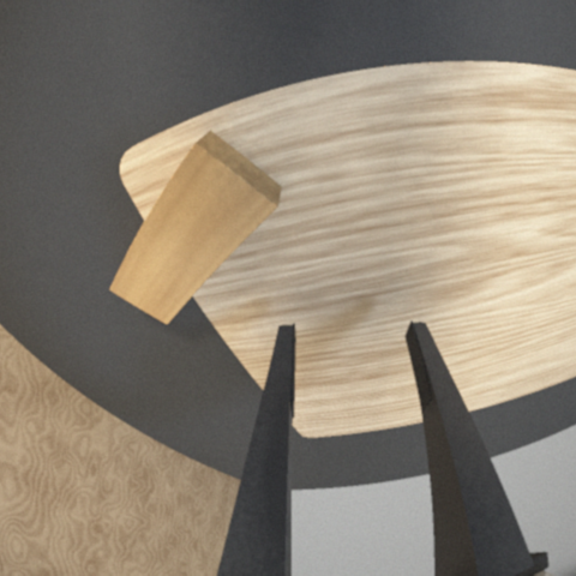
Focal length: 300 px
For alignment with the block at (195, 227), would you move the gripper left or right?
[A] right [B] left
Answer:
B
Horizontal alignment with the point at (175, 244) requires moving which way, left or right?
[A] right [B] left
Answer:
B
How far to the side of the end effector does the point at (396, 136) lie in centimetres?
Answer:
Right 1.1 cm
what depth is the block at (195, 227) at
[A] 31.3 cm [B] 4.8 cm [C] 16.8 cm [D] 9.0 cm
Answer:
D
